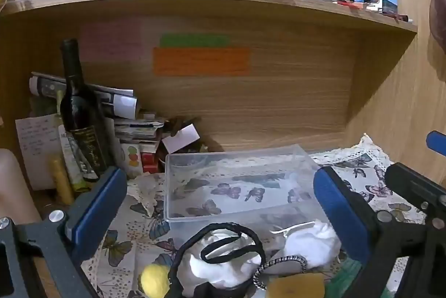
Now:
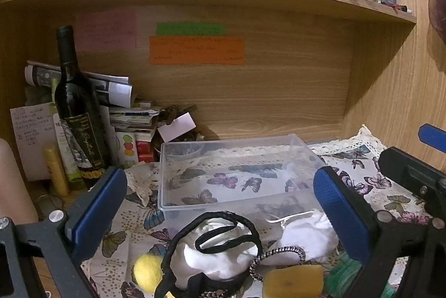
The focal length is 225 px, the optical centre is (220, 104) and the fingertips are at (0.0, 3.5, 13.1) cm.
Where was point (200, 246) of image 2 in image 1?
[206, 256]
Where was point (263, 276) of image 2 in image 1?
[266, 284]
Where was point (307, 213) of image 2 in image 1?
[309, 223]
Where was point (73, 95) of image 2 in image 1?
[78, 107]
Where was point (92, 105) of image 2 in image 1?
[97, 117]
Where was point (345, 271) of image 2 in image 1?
[346, 279]
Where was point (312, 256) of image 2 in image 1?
[314, 265]
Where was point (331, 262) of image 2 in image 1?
[332, 270]
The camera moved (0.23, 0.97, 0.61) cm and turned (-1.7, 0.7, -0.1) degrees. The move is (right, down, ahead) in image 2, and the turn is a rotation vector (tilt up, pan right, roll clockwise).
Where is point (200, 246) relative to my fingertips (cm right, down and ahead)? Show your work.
In image 1: (206, 256)
Lens distortion: too large to triangulate
Depth by eye: about 19.7 cm
Right of the camera: about -2.0 cm
Down from the camera: about 14.5 cm
Offset = (right, down, depth) - fingertips = (-2.0, 14.5, 19.7) - (0.0, 3.5, 13.1) = (-2.0, 11.0, 6.6) cm
Would the fingertips close on that exact spot? no
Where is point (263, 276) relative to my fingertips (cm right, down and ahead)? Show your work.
In image 1: (266, 284)
Lens distortion: too large to triangulate
Depth by eye: about 20.6 cm
Right of the camera: about 5.1 cm
Down from the camera: about 20.3 cm
Offset = (right, down, depth) - fingertips = (5.1, 20.3, 20.6) - (0.0, 3.5, 13.1) = (5.1, 16.8, 7.5) cm
Would the fingertips close on that exact spot? no
